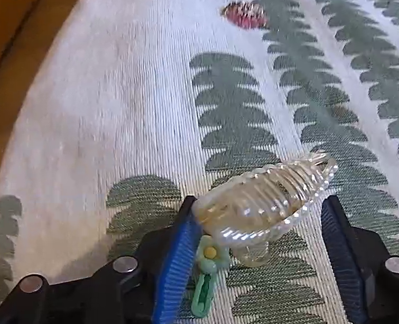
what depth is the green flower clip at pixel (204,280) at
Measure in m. 0.14 meters.
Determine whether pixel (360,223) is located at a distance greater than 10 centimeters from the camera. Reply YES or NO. YES.
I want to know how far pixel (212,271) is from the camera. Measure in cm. 14 centimeters.
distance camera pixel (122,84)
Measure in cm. 23 centimeters.
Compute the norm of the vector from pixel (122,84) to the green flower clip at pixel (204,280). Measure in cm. 15 centimeters.
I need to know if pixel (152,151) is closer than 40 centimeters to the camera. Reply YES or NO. YES.
